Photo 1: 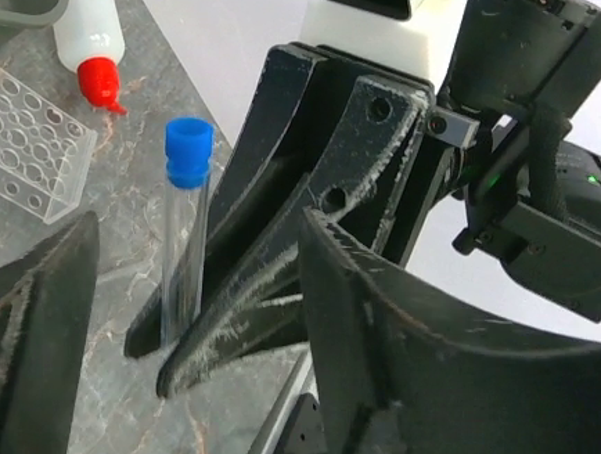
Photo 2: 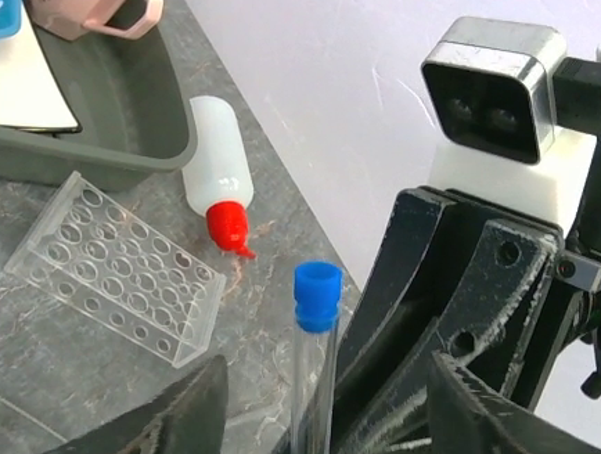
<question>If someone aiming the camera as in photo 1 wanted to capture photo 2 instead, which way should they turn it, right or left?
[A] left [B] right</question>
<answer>A</answer>
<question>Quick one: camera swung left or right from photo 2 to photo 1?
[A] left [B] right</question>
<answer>B</answer>
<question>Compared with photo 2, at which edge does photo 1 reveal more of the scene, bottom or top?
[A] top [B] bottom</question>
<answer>B</answer>
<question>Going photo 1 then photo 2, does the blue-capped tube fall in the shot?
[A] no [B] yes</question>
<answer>B</answer>
